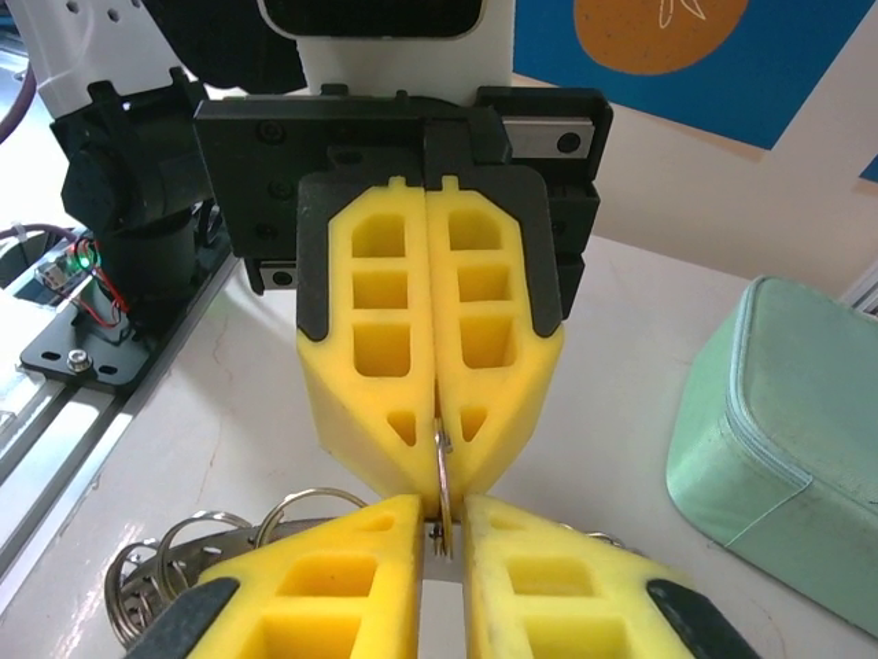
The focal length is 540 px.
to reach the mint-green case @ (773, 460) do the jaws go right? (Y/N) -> Y
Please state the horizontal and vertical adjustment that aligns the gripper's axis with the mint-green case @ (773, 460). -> 19.1 cm to the right / 13.4 cm down
